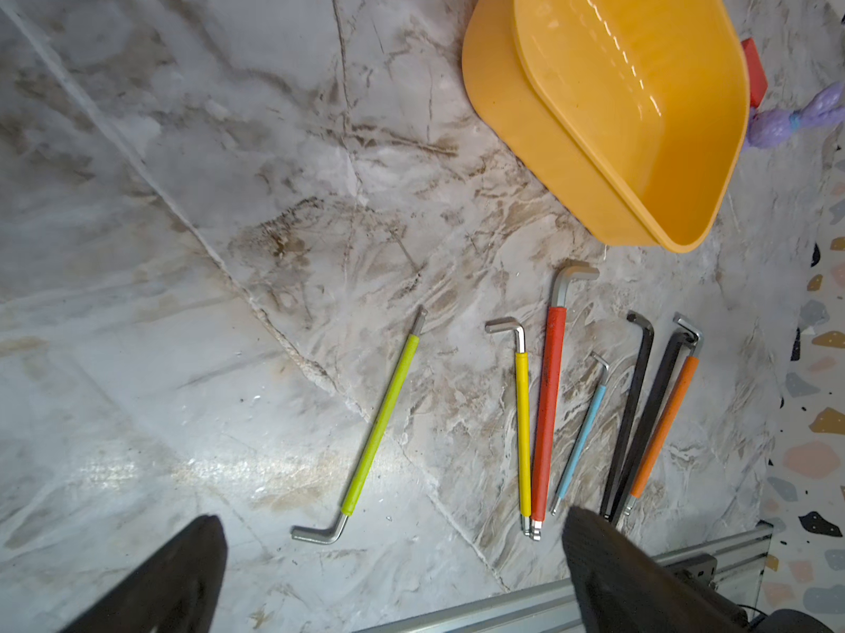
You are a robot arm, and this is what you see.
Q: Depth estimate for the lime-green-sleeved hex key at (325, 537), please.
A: The camera sees the lime-green-sleeved hex key at (325, 537) at a depth of 237 millimetres.
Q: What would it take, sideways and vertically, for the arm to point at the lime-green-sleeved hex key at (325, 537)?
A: Pointing the fingers straight at the lime-green-sleeved hex key at (325, 537) calls for a shift of 47 millimetres left and 134 millimetres down.
